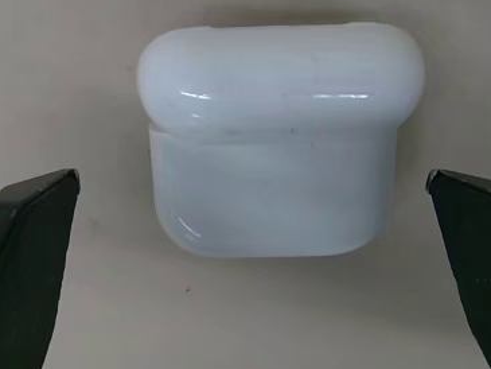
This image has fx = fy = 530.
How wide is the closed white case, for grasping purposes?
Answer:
4.6 cm
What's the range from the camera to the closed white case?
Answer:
9.4 cm
